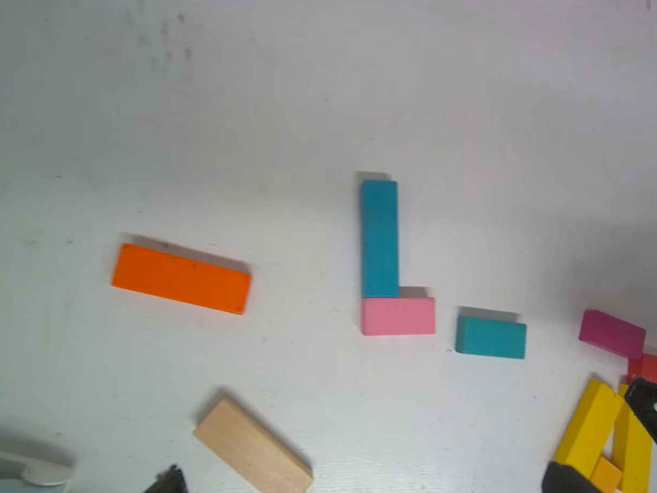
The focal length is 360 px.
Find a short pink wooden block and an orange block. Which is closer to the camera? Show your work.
Short pink wooden block: at (393, 316), depth ≈ 29.2 cm
Orange block: at (155, 273), depth ≈ 25.7 cm
Comparison: 25.7 < 29.2
Closer to the camera: orange block
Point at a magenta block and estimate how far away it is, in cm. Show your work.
Pixel: (605, 332)
Endpoints: (582, 322), (643, 346)
Span in the image = √((643 - 582)² + (346 - 322)²) = 66 px
Actual span ≈ 6.2 cm
Depth = focal length · actual span / span in the image = 360 · 6.2 / 66 = 33.8 cm
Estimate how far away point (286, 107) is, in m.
0.299
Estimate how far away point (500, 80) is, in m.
0.347
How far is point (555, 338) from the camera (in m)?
0.341
